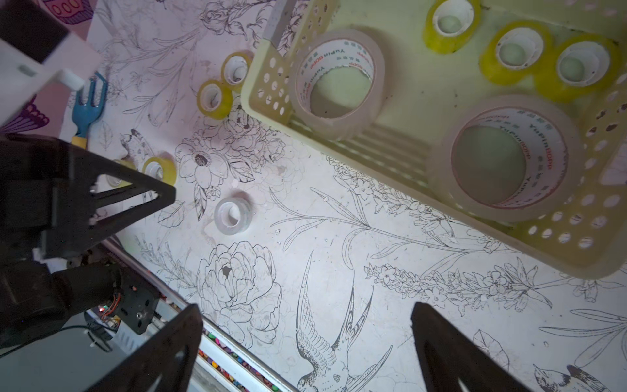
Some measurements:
What distance is the blue fork at 86,113 from the camera at in cm? No need to be exact.
38
8.5 cm wide hole, the small yellow tape roll at 214,97 pass or not
(yes/no)
Yes
Identify whichever of the pale yellow-green storage box at 434,85 and the small yellow tape roll at 214,97 lies farther from the camera.
small yellow tape roll
